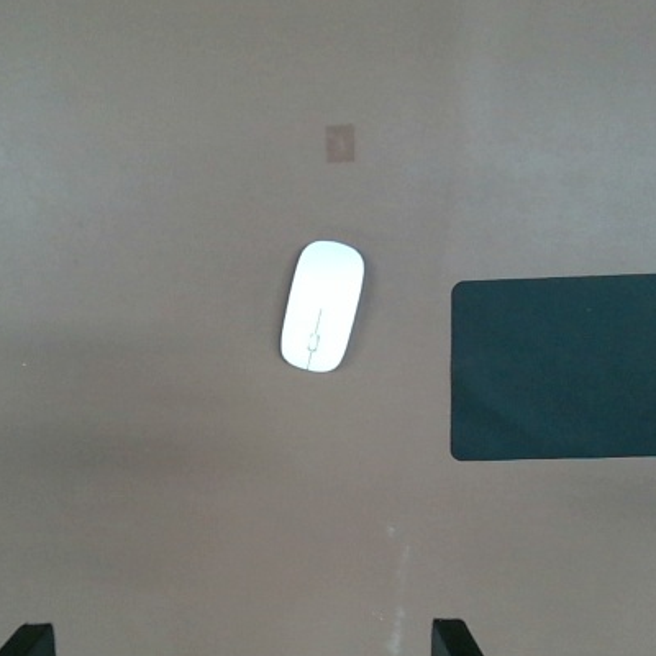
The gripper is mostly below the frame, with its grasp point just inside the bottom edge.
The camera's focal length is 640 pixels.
the white mouse at (327, 279) left/right of gripper: Right.
estimated depth of the white mouse at (327, 279): 55 centimetres.
